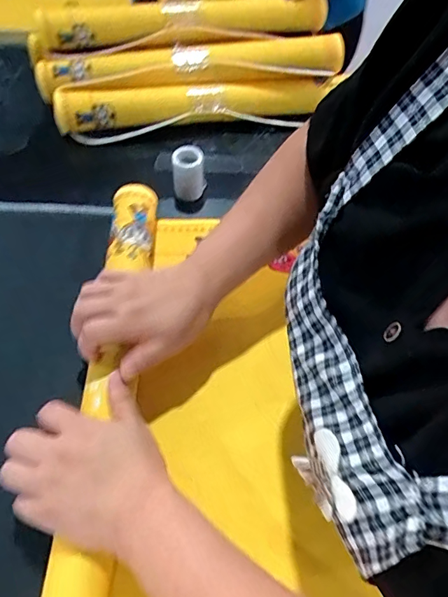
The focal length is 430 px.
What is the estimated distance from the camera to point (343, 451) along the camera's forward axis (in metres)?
0.252

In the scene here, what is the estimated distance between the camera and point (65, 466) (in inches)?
12.94

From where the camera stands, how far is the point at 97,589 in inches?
12.52

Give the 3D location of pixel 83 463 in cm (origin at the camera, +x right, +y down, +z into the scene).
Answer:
(-10.8, 12.7, 33.0)

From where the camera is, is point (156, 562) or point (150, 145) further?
point (150, 145)

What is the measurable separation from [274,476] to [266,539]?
55 millimetres

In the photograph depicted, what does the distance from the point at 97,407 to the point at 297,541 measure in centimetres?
21.2

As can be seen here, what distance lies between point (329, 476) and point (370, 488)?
0.093 ft

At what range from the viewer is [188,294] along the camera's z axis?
1.341 ft

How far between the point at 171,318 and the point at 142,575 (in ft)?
0.663

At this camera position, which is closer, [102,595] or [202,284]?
[102,595]

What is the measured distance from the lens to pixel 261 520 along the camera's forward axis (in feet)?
1.268

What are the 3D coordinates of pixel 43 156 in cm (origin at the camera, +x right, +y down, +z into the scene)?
(-29.6, -23.2, 70.2)

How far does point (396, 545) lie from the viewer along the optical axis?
20.9 cm

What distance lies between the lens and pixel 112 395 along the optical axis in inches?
14.89

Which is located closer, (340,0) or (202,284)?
(202,284)

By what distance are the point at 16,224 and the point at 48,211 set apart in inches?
1.65

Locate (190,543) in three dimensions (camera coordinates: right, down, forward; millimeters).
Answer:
(-23, 167, 292)

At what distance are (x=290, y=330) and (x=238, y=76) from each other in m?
0.577

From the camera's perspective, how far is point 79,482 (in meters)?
0.322

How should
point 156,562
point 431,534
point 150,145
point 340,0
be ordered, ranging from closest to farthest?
1. point 431,534
2. point 156,562
3. point 150,145
4. point 340,0

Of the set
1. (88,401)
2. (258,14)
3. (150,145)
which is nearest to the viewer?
(88,401)

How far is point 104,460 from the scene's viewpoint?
13.03 inches
